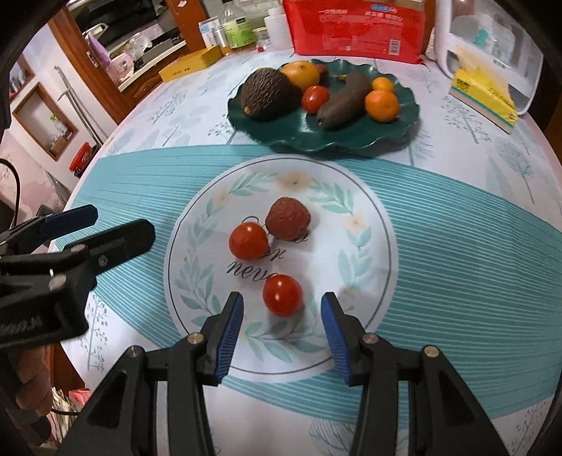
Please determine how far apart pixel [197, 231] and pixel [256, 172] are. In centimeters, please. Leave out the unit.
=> 8.2
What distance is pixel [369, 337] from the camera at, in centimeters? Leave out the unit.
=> 7.7
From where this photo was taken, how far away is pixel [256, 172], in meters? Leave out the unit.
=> 0.206
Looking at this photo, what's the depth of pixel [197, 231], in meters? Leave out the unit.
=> 0.191
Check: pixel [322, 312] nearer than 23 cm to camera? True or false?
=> true
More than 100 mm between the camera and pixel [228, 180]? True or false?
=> true
